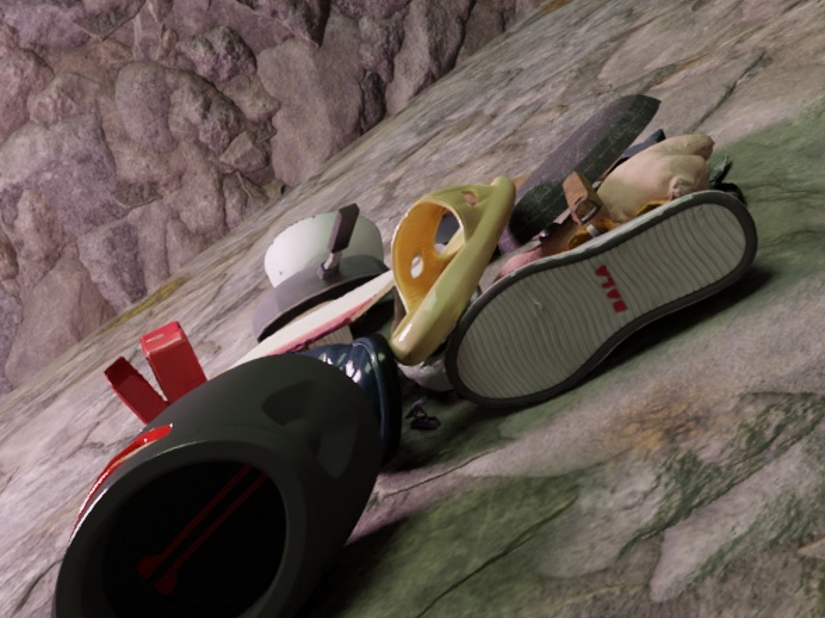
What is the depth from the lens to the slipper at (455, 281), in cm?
108.7
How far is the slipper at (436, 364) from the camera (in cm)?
119.1
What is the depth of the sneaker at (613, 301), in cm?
100.1
